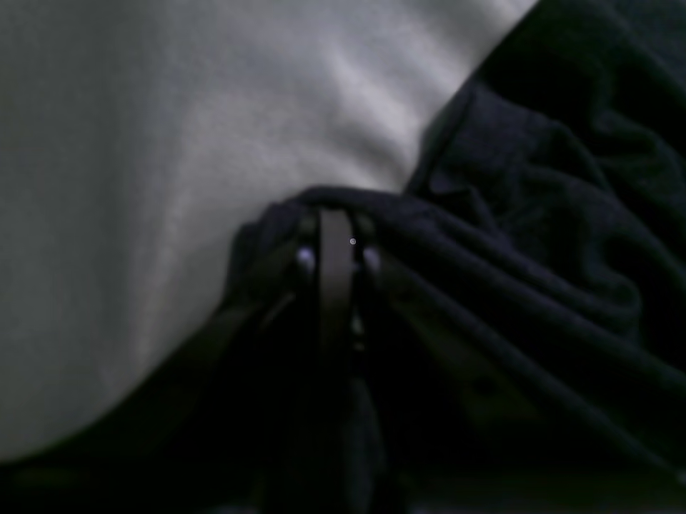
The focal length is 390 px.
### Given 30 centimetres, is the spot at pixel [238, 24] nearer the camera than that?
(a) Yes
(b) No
(a)

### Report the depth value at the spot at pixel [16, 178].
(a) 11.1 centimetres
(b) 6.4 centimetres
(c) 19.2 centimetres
(a)

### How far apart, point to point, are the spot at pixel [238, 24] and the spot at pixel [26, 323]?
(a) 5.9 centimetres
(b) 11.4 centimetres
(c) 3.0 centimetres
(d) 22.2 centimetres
(b)

